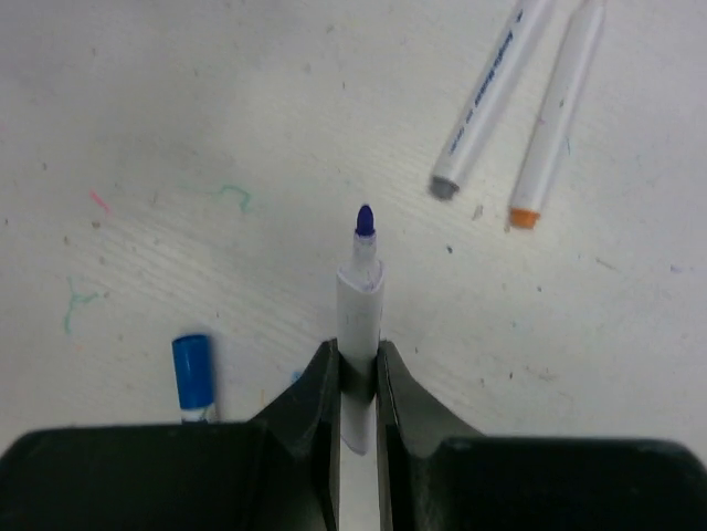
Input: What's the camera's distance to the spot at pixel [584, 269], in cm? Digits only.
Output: 19.6
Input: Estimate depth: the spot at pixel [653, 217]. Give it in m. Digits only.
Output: 0.193
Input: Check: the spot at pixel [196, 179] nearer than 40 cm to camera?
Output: Yes
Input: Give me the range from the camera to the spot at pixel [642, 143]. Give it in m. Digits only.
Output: 0.189
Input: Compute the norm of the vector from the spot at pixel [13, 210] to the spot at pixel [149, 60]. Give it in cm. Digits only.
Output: 9.1
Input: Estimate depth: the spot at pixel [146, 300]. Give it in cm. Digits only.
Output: 19.6
